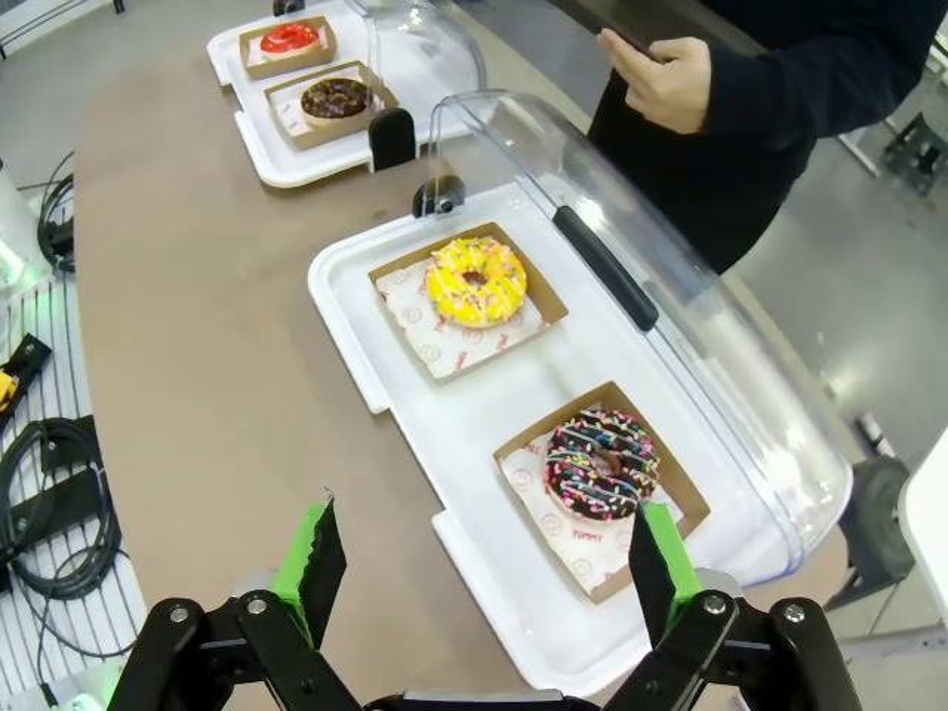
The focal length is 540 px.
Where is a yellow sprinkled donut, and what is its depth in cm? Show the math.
Location: (476, 277)
Edge pixels: (427, 282), (526, 282)
Size in pixels = 526 − 427 = 99 px
Actual size ≈ 9.2 cm
Distance from the camera = focal length × actual size ÷ size in pixels = 540 × 9.2 ÷ 99 = 50.2 cm
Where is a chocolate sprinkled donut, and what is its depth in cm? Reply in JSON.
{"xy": [600, 452], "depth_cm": 41.4}
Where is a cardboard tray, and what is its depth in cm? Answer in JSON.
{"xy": [571, 526], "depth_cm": 42.1}
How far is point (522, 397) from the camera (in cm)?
47.3
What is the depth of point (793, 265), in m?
1.853
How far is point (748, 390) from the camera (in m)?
0.300
